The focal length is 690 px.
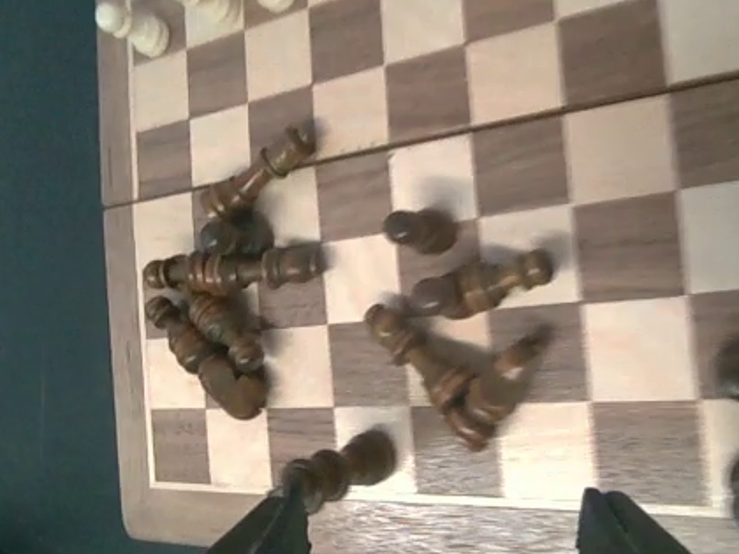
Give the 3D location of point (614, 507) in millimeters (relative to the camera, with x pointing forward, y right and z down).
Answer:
(80, 30, 28)

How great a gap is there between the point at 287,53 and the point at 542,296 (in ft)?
0.440

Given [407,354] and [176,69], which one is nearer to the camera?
[407,354]

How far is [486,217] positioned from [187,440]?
15.4cm

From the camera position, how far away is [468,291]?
205 millimetres

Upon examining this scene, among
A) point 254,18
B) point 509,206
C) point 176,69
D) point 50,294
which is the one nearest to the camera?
point 509,206

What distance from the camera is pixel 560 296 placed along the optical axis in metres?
0.206

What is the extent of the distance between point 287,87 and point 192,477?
158 mm

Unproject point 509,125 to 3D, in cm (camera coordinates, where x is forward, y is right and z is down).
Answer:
(21.6, 4.4, -4.8)

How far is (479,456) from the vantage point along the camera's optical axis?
218 millimetres

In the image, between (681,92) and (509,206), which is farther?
(509,206)

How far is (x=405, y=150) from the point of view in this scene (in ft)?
0.770

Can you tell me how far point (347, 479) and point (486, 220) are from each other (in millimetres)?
92

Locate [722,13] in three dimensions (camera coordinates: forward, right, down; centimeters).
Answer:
(18.5, 9.8, -7.4)

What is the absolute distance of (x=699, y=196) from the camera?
18.6 cm

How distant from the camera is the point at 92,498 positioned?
0.347 meters

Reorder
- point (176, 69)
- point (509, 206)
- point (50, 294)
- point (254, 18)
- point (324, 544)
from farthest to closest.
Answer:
point (50, 294), point (176, 69), point (254, 18), point (324, 544), point (509, 206)

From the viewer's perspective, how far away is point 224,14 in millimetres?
273

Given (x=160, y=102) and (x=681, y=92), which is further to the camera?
(x=160, y=102)

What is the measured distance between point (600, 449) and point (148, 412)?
18.7 cm

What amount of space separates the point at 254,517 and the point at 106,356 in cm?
28.6

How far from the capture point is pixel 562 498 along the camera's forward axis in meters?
0.204

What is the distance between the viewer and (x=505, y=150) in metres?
0.216
